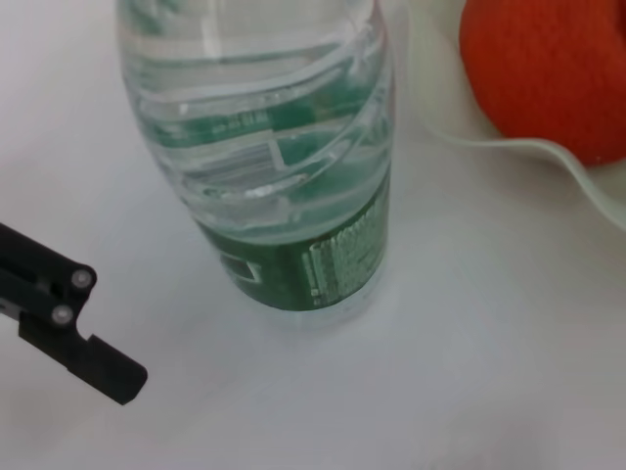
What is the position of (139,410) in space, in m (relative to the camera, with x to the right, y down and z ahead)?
(-0.063, 0.061, 0.209)

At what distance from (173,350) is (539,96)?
0.16 metres

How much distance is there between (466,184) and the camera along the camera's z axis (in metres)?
0.24

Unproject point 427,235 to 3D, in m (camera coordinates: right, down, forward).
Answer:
(0.042, 0.000, 0.228)

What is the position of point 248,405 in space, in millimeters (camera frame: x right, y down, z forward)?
(-25, 59, 207)

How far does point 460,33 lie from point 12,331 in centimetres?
20.1

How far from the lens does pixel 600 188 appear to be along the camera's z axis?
0.735 feet

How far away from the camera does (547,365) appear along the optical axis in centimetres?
20.4

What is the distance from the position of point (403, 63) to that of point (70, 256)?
0.16 meters

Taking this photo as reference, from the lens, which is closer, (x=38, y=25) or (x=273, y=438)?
(x=273, y=438)

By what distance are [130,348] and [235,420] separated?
0.05 metres

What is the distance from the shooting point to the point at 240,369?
0.21m

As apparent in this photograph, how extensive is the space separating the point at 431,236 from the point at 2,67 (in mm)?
218

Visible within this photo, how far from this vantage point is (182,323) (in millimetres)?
222

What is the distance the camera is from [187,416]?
20.7 cm

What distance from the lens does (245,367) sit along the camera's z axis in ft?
0.70

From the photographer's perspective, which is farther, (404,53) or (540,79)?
(404,53)

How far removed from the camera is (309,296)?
0.18m

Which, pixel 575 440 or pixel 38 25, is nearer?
pixel 575 440

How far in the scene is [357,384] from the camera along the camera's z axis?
20.7 centimetres

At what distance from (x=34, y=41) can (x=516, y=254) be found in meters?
0.24
